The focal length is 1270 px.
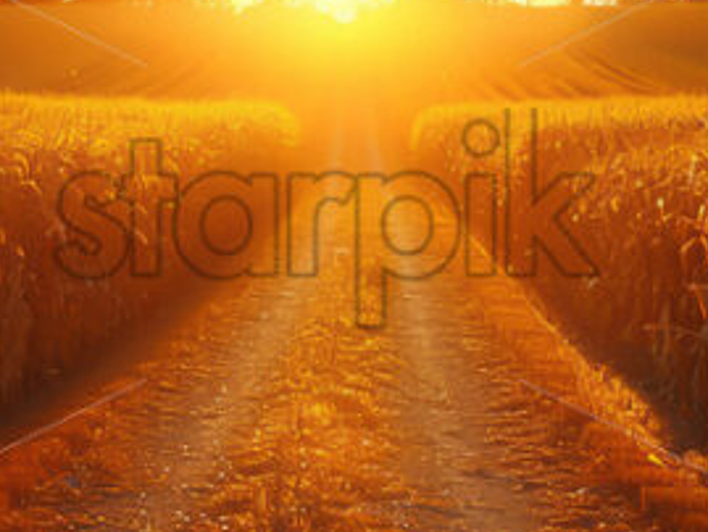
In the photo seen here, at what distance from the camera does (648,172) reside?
14526mm

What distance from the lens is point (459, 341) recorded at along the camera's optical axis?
1414cm

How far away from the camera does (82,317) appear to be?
44.9 ft

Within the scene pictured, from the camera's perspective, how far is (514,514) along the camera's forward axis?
8.23 meters

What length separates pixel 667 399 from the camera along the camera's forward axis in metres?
11.9

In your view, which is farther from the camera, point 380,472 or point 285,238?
point 285,238

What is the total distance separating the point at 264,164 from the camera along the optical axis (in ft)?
102

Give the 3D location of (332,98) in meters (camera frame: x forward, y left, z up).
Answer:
(71.32, 1.20, 9.46)

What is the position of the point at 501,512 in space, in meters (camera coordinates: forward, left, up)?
(8.27, -0.95, -1.59)

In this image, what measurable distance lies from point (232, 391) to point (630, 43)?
213ft

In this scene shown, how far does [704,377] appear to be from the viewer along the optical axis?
36.6ft

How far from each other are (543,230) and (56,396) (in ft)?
35.0

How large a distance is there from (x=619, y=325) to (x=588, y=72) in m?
53.5

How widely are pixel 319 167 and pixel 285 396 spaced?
31.8m

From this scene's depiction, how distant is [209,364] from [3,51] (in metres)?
59.8

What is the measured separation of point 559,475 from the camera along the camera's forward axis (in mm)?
9133

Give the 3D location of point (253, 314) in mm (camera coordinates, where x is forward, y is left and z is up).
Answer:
(15519, 1227, -592)

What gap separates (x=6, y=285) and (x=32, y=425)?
1.55 metres

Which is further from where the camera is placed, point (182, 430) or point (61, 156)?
point (61, 156)

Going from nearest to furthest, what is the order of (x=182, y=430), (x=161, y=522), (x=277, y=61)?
(x=161, y=522), (x=182, y=430), (x=277, y=61)

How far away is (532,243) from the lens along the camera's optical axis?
20915 mm

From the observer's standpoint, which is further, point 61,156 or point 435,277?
point 435,277

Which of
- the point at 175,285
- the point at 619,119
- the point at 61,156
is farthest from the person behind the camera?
the point at 619,119
